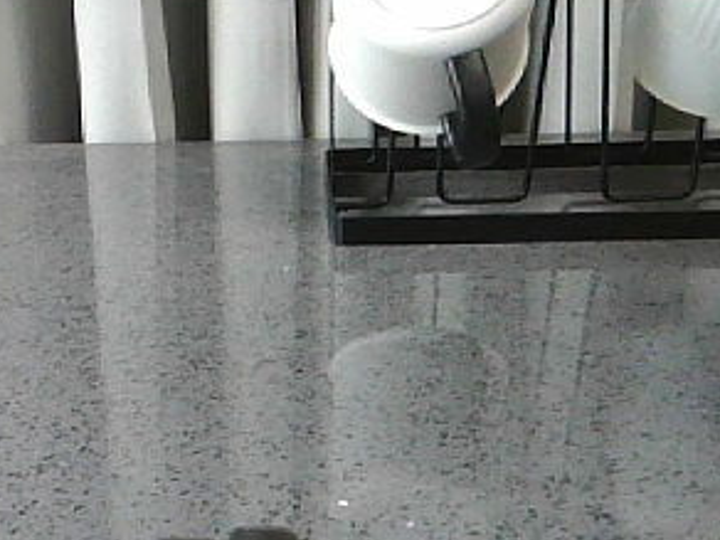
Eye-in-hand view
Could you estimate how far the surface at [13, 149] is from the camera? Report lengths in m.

It's roughly 0.743 metres from the lens.

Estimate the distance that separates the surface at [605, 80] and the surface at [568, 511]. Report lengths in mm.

About 297 millimetres, straight-line.

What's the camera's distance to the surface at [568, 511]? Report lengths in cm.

Close to 35.5 centimetres.

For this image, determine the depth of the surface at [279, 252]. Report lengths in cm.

Maybe 56.3 centimetres.

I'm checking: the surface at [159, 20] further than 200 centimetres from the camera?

No

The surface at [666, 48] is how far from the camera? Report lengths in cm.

56.2 centimetres or so.

